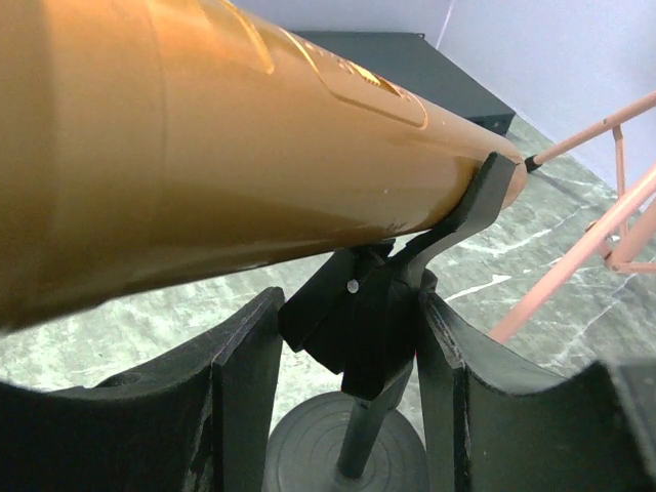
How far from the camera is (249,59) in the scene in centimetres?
6.9

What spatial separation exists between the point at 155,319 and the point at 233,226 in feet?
1.028

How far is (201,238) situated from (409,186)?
5.4 cm

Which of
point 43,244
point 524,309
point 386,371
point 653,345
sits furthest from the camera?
point 653,345

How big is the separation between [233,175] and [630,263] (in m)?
0.444

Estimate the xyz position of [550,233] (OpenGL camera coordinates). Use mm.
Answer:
(260, 15, -495)

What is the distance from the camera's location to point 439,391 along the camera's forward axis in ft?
0.312

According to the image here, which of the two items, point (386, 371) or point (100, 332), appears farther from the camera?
point (100, 332)

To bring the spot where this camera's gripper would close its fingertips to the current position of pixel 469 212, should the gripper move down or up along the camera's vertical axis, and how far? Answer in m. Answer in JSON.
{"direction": "up", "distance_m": 0.028}

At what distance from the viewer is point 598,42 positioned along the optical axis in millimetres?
577

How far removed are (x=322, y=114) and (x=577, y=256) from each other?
28.5 centimetres

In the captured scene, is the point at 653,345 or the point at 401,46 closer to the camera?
the point at 653,345

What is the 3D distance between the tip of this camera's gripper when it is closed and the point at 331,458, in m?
0.176

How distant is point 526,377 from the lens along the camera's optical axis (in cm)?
7.0

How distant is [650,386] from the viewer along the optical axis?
0.031 meters

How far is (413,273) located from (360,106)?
0.057 m

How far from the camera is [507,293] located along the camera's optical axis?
1.377ft

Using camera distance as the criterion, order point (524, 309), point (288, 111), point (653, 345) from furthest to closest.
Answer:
point (653, 345) > point (524, 309) > point (288, 111)

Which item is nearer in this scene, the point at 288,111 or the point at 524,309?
the point at 288,111

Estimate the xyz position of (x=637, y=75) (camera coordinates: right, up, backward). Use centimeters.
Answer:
(40.4, 22.3, -54.0)

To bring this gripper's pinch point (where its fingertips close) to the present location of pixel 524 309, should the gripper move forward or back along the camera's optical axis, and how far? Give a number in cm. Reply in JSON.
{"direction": "forward", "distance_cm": 16.6}

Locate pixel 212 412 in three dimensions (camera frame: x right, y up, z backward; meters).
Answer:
(-0.020, -0.029, -0.080)

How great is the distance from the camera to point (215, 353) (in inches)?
3.65

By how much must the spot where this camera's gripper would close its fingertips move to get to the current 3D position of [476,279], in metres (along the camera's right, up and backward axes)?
(0.138, -0.015, -0.279)

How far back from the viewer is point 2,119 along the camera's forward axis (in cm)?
4.7

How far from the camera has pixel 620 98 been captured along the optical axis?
563 mm
